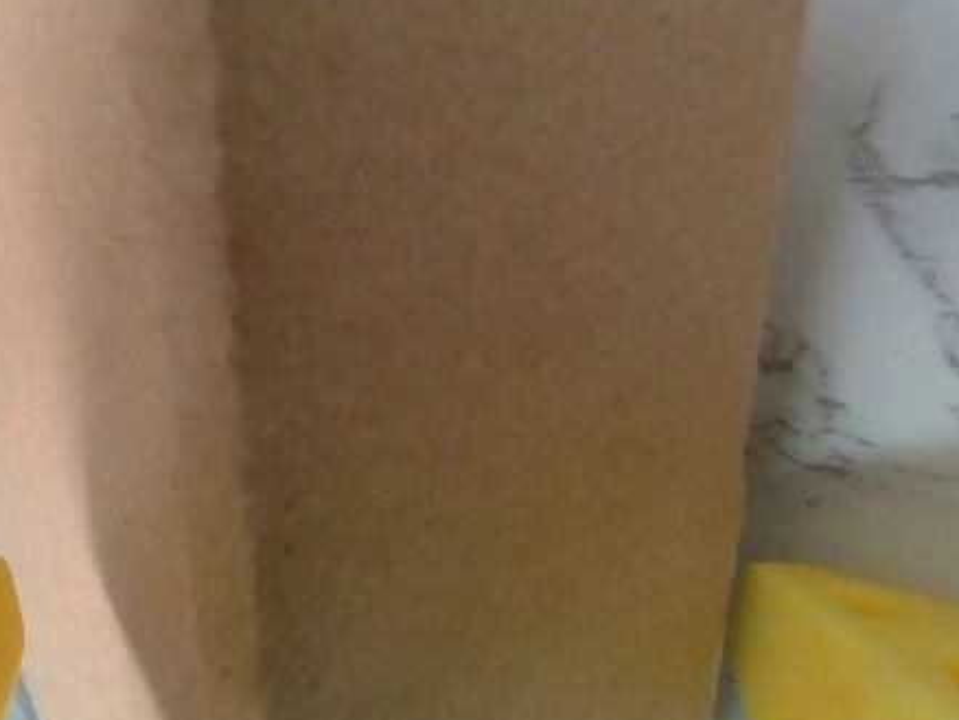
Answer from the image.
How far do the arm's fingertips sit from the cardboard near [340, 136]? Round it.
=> 2 inches away.
